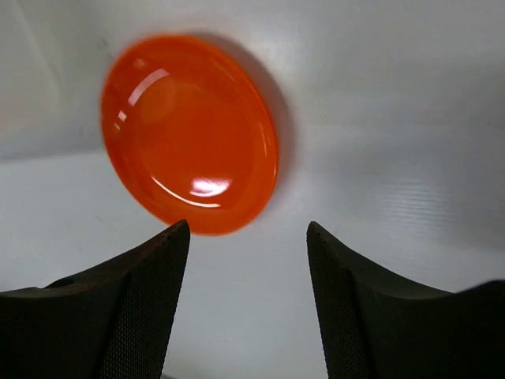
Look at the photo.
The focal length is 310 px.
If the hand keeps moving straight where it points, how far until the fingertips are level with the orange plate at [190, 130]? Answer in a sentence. The forward distance from the fingertips along the tool axis to the orange plate at [190, 130] is 103 millimeters.
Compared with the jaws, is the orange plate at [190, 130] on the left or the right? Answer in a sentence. For alignment with the orange plate at [190, 130], the direction of travel is left.
